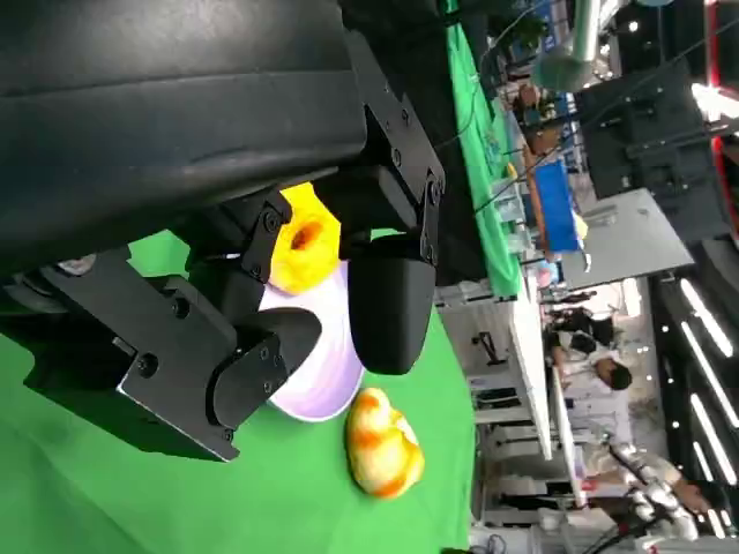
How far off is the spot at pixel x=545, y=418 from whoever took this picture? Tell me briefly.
Roughly 5.2 feet from the viewpoint.
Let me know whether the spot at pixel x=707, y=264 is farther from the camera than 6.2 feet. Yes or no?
yes
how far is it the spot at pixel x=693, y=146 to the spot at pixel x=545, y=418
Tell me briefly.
Roughly 5.0 feet.
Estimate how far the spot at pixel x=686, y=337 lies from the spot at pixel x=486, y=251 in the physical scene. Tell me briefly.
13.9 feet or so.
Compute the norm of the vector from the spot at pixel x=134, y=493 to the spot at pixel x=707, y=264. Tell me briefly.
Just about 18.7 feet.
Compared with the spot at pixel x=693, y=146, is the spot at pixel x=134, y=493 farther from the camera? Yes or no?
no
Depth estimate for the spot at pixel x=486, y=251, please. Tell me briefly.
3.8 feet or so.
